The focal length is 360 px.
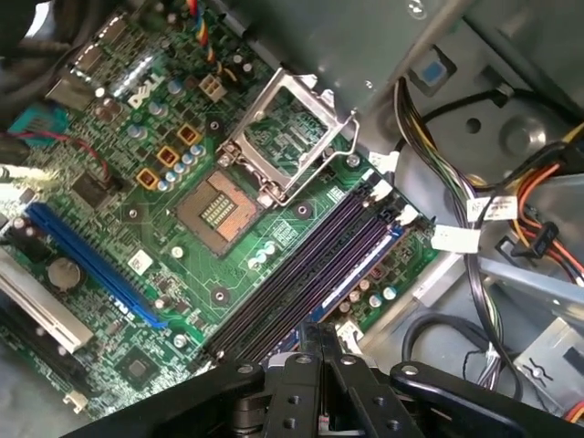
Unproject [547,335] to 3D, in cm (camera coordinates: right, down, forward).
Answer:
(13.0, 5.7, 18.2)

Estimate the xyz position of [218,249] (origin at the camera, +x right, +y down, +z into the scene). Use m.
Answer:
(-0.046, 0.017, 0.223)

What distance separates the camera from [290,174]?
22.2 centimetres

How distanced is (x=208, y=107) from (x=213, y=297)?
119 millimetres

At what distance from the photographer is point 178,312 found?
229mm

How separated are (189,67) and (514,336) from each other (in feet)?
0.88

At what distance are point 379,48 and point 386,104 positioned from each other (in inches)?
4.35

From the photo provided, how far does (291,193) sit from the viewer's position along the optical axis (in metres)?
0.22

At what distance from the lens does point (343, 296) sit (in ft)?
0.64

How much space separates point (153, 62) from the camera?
0.22 metres

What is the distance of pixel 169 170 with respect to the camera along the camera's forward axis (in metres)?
0.22

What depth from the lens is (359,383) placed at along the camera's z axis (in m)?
0.10

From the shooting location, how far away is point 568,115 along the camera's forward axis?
0.728 ft

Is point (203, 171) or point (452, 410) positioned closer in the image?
point (452, 410)

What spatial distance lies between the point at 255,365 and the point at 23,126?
0.625ft

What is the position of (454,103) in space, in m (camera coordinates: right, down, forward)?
(0.102, -0.075, 0.226)

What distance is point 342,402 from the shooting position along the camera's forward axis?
98 mm

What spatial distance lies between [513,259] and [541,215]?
0.03 m

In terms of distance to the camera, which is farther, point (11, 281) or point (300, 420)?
point (11, 281)

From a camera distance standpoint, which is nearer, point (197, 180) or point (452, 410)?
point (452, 410)
